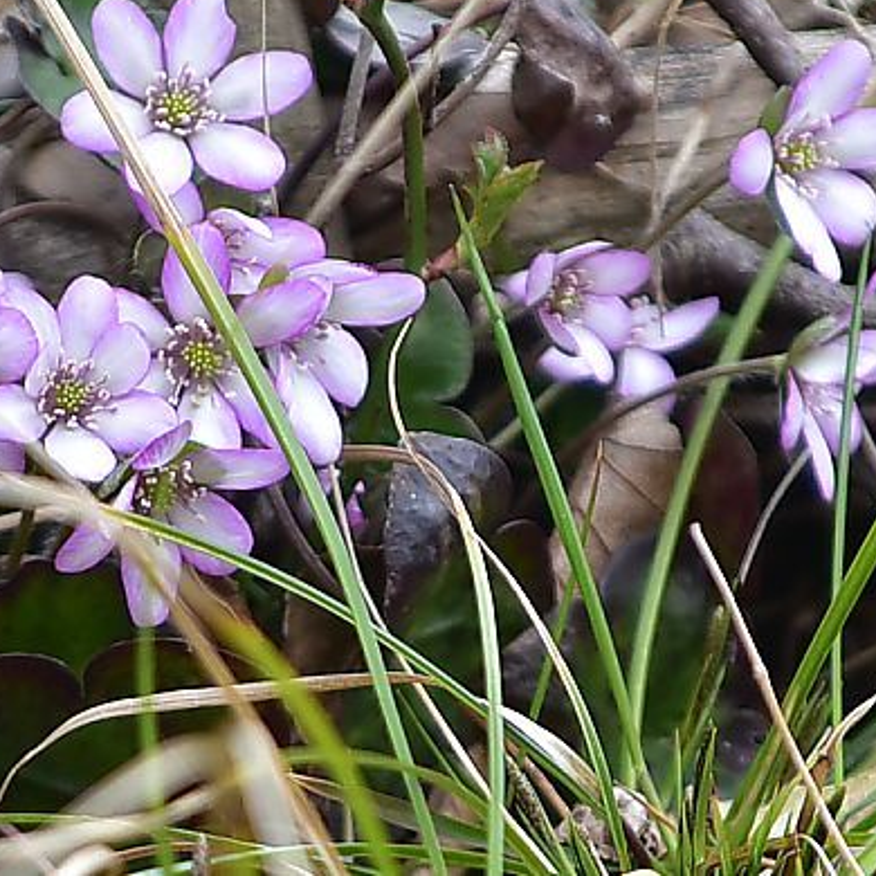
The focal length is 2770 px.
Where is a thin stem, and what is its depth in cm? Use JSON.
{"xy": [843, 513], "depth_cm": 29.3}
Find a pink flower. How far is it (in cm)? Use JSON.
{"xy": [187, 90], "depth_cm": 29.9}
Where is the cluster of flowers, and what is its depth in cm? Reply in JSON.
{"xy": [86, 356], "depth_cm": 27.8}
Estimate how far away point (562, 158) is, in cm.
33.5
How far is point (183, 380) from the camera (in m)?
0.285
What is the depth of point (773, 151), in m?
0.309
